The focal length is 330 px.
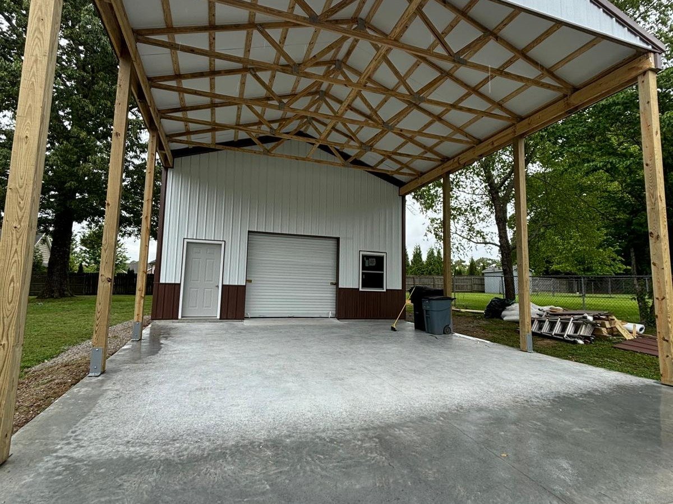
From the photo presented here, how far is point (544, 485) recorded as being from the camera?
184 cm

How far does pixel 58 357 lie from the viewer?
4.72m

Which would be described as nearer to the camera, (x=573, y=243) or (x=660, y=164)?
(x=660, y=164)

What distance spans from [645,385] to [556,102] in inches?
165

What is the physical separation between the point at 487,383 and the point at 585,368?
188 cm

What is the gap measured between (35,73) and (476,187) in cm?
1313

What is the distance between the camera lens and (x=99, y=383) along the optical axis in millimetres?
3389

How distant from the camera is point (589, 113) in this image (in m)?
8.95

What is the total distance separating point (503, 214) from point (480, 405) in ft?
32.9

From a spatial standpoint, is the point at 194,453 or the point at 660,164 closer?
the point at 194,453

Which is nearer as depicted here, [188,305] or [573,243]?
[188,305]

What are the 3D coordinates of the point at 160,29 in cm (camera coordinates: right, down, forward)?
(-227, -287, 430)

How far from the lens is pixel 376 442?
227 cm

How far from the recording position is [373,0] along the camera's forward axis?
4758mm

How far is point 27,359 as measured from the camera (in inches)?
179

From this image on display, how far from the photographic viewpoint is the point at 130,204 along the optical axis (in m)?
15.2

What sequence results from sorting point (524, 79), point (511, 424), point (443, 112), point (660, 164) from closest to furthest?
1. point (511, 424)
2. point (660, 164)
3. point (524, 79)
4. point (443, 112)

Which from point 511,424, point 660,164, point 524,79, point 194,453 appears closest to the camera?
point 194,453

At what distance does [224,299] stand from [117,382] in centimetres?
487

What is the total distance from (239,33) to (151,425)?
5.16m

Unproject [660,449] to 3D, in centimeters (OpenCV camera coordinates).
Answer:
(223, 136, 229)

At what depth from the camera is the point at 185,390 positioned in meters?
3.24

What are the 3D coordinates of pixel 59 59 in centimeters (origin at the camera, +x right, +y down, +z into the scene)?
(-1056, -737, 1273)
